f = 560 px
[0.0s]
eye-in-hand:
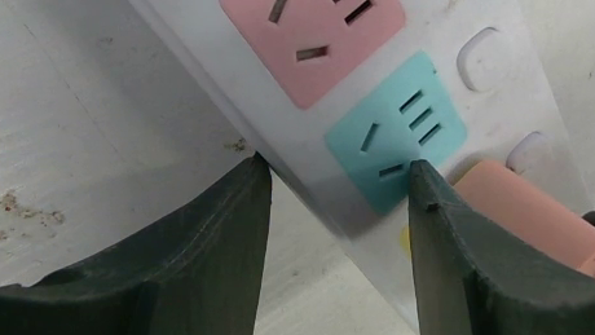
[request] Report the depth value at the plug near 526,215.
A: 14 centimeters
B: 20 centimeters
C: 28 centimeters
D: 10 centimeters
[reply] A
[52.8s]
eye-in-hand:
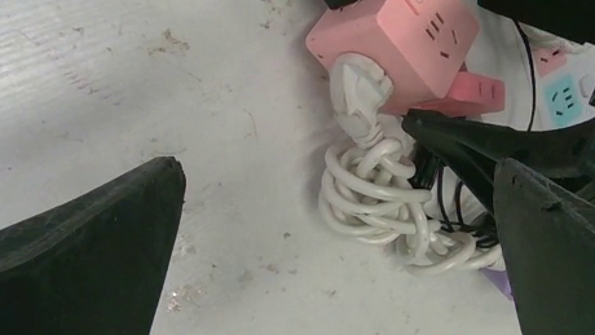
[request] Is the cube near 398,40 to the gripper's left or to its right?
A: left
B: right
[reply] B
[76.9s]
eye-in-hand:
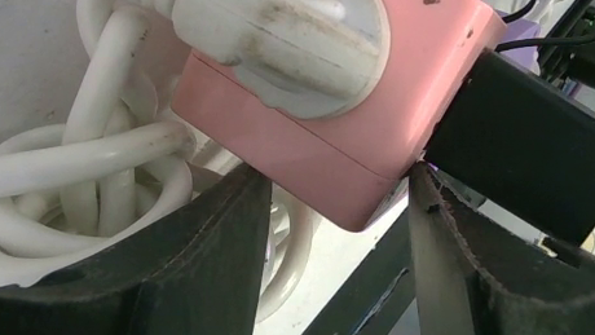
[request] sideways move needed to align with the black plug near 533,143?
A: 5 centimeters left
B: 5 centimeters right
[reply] B
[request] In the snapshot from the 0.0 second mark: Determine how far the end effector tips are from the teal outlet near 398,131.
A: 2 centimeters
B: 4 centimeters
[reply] A
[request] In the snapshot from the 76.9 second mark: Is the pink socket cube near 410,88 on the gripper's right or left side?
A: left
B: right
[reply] B
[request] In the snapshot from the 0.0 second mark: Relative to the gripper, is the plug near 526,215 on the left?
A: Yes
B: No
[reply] B
